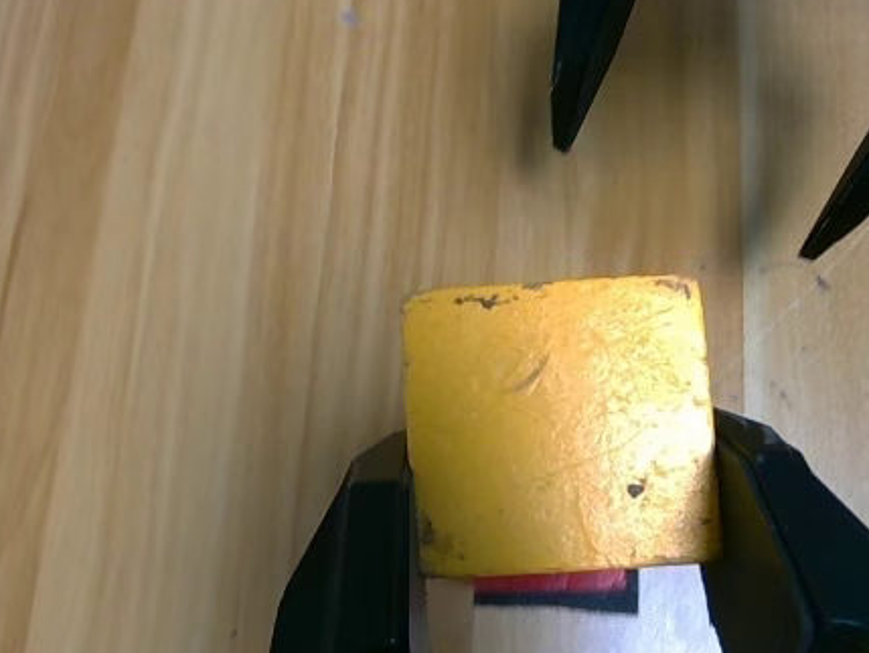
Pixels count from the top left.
Before the grasp: does the yellow block at (x=558, y=396) fit within a 90 mm grip aperture? (Y/N)
=> Y
How far does the yellow block at (x=558, y=396) lie from the point of view of this shot (mm)?
=> 115
